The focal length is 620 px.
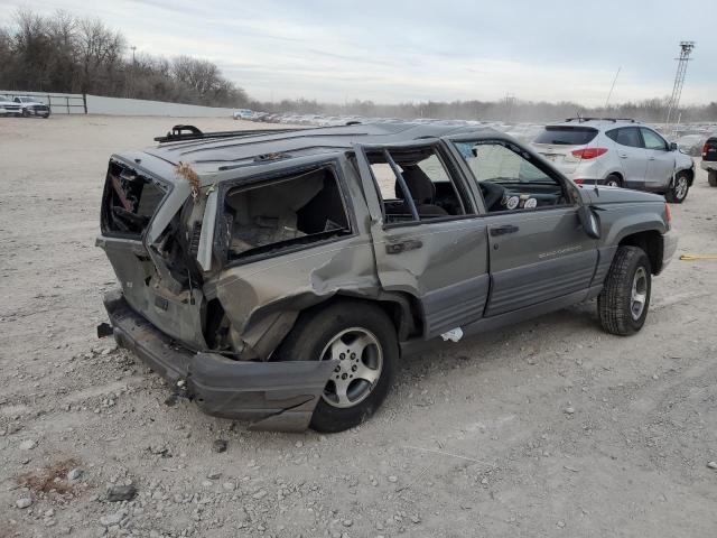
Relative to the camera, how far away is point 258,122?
64938mm

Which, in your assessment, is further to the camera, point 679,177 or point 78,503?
point 679,177

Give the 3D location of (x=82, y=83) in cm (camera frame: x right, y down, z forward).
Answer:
(-3179, -2134, 7156)

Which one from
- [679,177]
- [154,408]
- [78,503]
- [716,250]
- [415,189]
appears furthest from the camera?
[679,177]

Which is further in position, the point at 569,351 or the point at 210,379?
the point at 569,351

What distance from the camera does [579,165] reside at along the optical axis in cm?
1111

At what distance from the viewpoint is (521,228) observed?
439 centimetres

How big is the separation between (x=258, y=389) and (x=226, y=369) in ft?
0.64

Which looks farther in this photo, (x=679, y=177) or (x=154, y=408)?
(x=679, y=177)

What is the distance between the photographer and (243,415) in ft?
10.7

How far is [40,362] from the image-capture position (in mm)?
4461

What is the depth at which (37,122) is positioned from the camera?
37.2m

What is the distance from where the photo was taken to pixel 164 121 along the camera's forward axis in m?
54.2

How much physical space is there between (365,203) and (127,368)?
2157 millimetres

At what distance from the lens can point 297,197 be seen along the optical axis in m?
3.70

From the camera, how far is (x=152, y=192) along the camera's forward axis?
3729mm

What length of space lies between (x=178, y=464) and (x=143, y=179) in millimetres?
1659

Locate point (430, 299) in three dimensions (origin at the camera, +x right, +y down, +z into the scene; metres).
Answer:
(0.45, 0.19, 3.86)

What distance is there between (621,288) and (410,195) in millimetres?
2149

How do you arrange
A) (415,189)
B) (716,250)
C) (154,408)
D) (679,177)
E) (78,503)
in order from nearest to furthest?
(78,503) → (154,408) → (415,189) → (716,250) → (679,177)

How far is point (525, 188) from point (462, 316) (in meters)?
1.49

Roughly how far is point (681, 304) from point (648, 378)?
2119mm

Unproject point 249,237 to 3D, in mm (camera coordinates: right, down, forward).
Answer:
(-617, -180, 3514)
